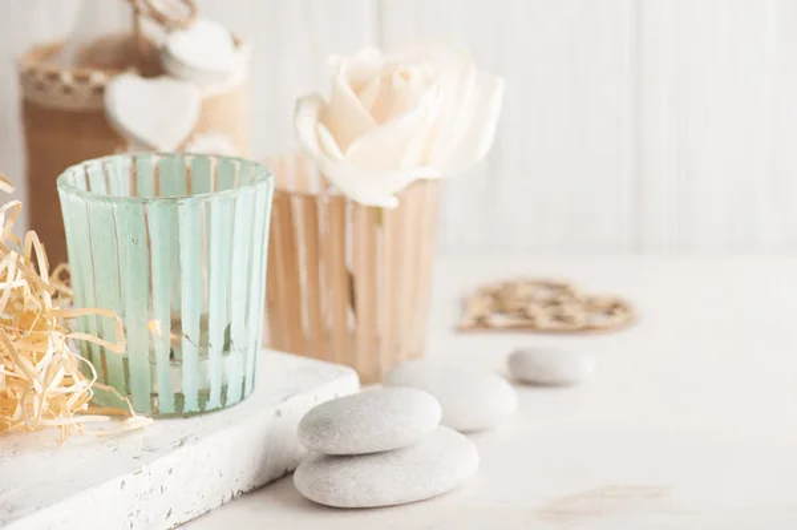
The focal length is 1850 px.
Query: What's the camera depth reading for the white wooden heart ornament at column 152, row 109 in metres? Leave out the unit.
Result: 0.690
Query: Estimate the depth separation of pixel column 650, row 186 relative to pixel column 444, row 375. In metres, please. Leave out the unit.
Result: 0.229
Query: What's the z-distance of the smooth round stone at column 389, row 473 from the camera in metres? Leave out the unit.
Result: 0.561
